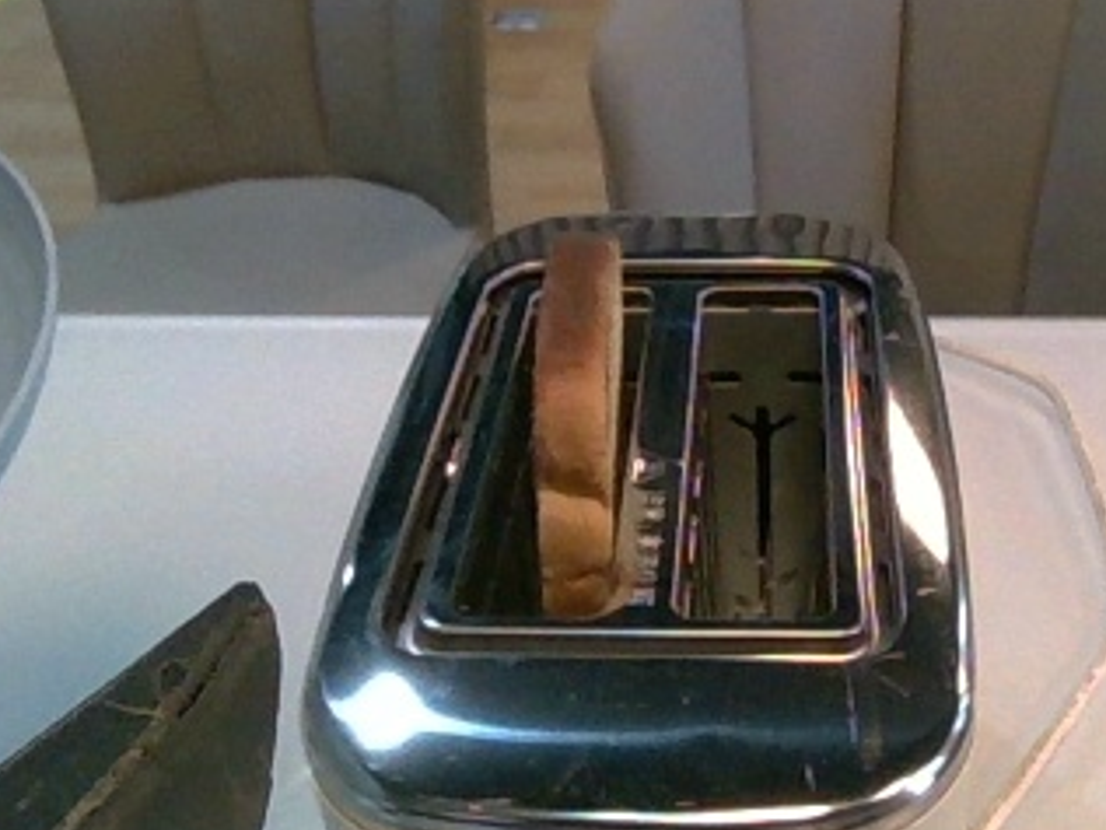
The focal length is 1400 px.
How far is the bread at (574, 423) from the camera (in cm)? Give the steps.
Real span ≈ 2.1 cm
Opposite edges: (533, 424), (620, 423)
Apparent span = sqrt((620 - 533)^2 + (424 - 423)^2) = 87 px
Distance from the camera = focal length * real span / apparent span = 1400 * 2.1 / 87 = 33.8 cm
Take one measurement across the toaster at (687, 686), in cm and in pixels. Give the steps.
Real span ≈ 14.2 cm
Opposite edges: (306, 686), (974, 686)
Apparent span = 974 - 306 = 668 px
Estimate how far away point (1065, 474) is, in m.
0.649
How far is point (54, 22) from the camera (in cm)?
135.9
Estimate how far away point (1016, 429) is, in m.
0.678
